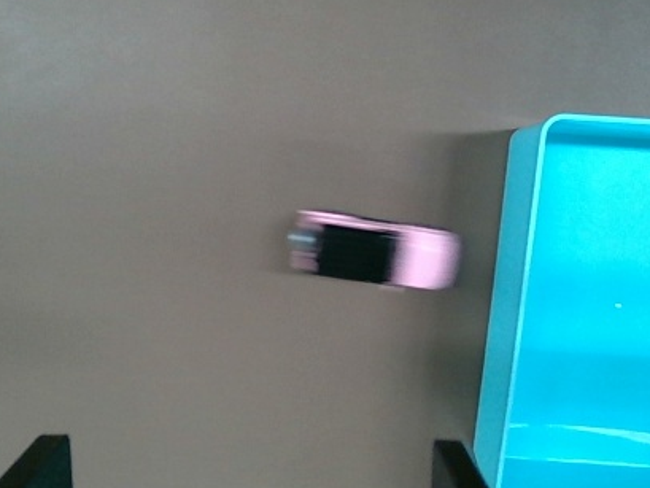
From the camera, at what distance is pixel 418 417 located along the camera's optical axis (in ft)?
1.866

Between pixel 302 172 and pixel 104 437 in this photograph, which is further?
pixel 104 437

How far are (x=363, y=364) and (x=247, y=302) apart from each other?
0.388 ft

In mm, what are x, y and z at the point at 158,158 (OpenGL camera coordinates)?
(-144, 74, -521)

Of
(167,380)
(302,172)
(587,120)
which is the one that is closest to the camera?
(587,120)

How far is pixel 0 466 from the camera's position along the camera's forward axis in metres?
0.575

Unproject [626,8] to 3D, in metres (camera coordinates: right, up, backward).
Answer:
(0.246, 0.192, -0.503)

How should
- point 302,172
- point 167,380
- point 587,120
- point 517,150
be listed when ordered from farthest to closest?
1. point 167,380
2. point 302,172
3. point 517,150
4. point 587,120

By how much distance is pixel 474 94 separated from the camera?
1.688 ft

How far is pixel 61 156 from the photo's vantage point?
51.9 cm

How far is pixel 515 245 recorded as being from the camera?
1.526 ft

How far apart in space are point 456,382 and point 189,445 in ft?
0.829

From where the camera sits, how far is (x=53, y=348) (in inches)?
21.76

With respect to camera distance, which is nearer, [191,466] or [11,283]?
[11,283]

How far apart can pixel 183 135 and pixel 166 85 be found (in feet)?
0.147

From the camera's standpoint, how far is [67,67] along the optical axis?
0.506 m

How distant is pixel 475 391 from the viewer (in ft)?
1.852

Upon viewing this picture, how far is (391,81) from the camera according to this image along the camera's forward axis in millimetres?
512

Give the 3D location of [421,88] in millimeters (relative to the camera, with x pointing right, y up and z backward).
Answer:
(80, 130, -513)

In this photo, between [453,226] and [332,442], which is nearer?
[453,226]

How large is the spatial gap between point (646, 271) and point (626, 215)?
53 mm

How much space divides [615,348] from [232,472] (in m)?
0.365

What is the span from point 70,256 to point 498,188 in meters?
0.378
